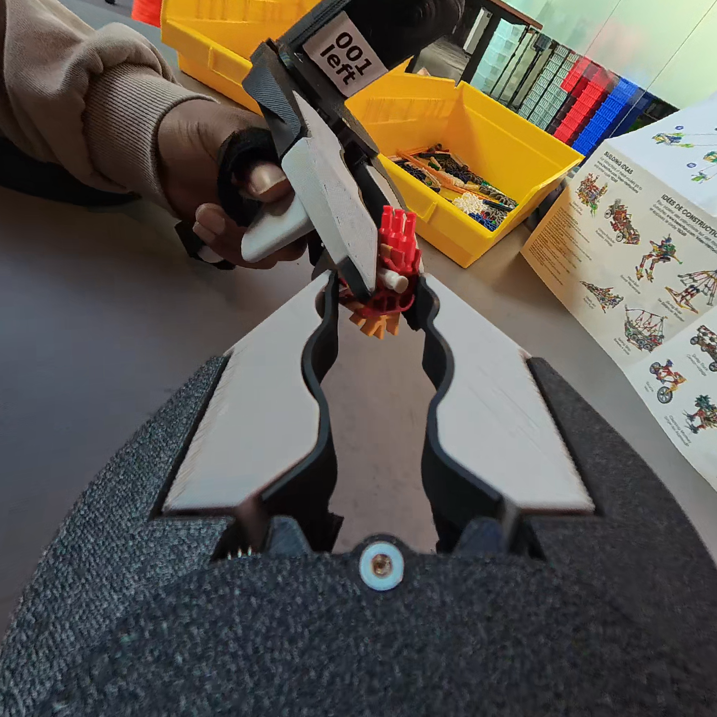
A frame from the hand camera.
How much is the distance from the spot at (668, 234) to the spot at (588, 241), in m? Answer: I get 0.073 m.
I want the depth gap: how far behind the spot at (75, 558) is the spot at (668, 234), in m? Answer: by 0.252 m
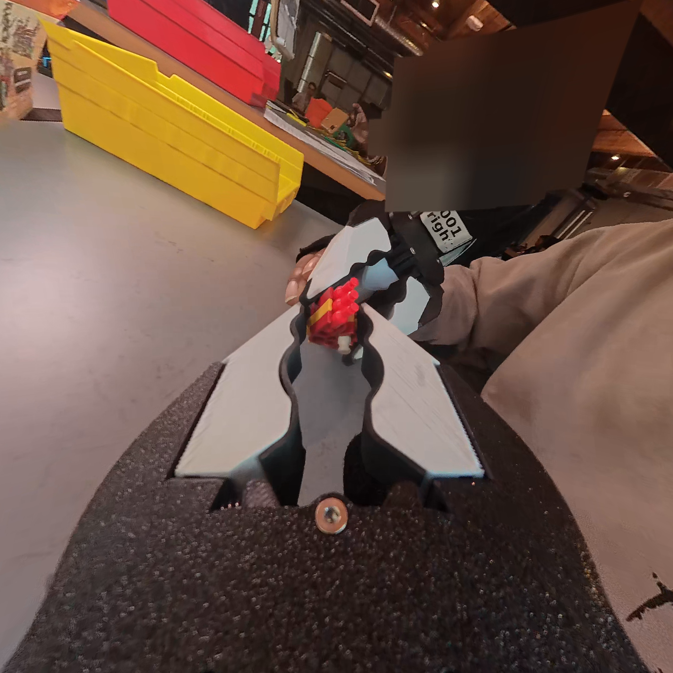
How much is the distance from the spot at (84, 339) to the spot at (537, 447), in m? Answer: I get 0.348 m.
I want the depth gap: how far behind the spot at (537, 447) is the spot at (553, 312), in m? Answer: by 0.077 m
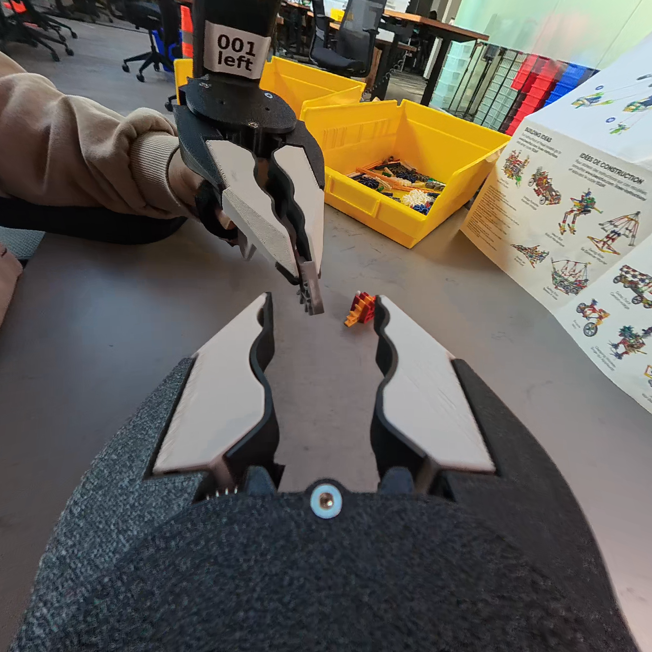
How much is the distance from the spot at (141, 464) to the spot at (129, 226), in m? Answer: I get 0.300 m.
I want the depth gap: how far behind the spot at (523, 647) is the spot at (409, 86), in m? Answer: by 4.549 m
